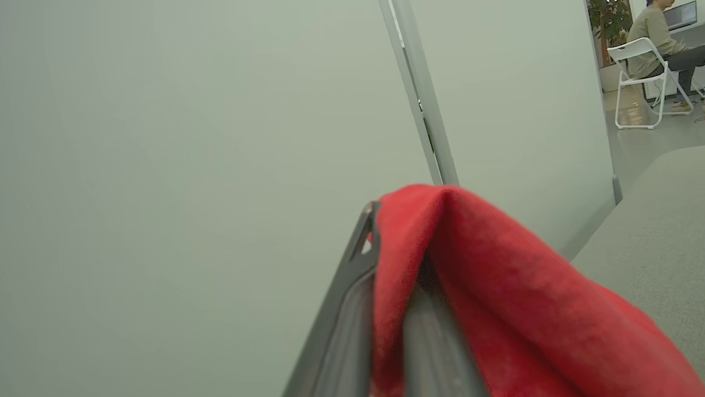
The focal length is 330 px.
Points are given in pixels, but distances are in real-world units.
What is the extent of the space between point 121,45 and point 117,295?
0.34 m

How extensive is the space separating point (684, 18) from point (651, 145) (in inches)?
68.04

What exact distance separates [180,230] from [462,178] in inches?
24.41

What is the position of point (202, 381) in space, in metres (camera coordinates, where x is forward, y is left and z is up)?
(0.500, 0.227, -0.277)

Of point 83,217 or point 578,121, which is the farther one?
point 578,121

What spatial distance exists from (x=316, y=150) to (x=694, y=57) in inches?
140.31

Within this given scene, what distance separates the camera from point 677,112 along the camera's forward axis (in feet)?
8.53

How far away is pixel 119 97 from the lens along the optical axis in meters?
0.45

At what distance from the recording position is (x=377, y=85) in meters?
0.67

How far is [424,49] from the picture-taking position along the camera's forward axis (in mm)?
738

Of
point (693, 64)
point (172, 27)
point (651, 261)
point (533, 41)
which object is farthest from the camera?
point (693, 64)

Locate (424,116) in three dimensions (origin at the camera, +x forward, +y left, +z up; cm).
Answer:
(74.7, -17.1, 19.3)

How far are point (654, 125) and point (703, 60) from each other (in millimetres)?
638

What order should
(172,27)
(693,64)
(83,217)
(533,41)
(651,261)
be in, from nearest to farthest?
(83,217), (172,27), (651,261), (533,41), (693,64)

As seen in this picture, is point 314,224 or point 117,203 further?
point 314,224

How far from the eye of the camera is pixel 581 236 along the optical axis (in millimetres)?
1111

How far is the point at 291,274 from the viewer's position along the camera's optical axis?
572mm

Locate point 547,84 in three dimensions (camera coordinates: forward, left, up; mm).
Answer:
(1003, -640, 375)

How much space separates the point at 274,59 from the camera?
0.56 m

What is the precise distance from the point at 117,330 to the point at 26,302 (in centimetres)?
10.6

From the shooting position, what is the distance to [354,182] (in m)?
0.64

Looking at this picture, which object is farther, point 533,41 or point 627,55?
point 627,55

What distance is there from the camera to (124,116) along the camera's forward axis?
449 mm
